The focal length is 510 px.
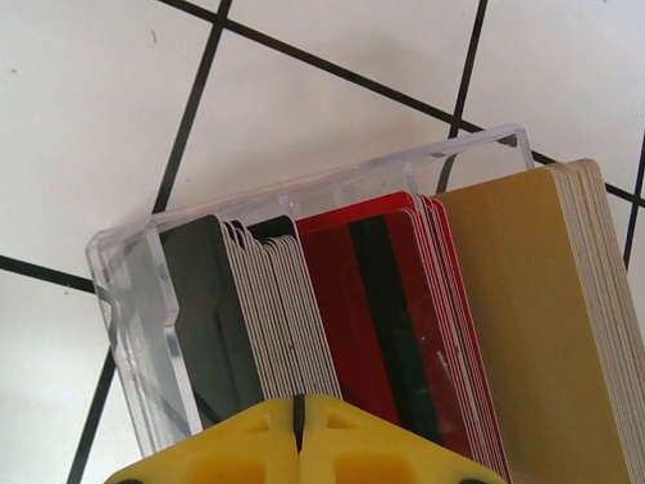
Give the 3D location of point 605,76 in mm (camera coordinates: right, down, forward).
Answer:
(129, -75, 238)

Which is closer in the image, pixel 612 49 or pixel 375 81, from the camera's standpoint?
pixel 375 81

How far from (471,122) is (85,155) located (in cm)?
14.8

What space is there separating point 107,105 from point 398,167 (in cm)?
10.6

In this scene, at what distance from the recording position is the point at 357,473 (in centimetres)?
7.2

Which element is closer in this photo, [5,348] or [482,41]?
[5,348]

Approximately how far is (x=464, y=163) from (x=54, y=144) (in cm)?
15.1

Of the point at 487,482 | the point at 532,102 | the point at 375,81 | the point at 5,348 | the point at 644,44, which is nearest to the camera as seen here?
the point at 487,482

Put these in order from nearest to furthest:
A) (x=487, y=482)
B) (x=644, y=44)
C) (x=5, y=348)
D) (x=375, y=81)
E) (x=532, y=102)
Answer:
1. (x=487, y=482)
2. (x=5, y=348)
3. (x=375, y=81)
4. (x=532, y=102)
5. (x=644, y=44)

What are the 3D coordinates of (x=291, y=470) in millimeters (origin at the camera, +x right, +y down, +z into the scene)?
(-4, 30, 66)

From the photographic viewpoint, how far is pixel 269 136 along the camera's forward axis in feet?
0.586

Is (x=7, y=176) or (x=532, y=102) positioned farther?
(x=532, y=102)

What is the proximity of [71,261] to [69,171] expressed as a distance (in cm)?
2.8

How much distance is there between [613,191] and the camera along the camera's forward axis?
0.772ft

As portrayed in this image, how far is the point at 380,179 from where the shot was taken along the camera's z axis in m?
0.193

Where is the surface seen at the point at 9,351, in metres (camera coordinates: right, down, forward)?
(-0.094, 0.033, 0.145)

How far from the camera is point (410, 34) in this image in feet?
0.664

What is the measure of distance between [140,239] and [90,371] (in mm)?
45

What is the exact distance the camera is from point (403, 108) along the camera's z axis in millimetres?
199

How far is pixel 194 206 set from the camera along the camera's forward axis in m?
0.165

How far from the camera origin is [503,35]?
0.219 meters

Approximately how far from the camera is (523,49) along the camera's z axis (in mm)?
222

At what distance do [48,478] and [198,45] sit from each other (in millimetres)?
147
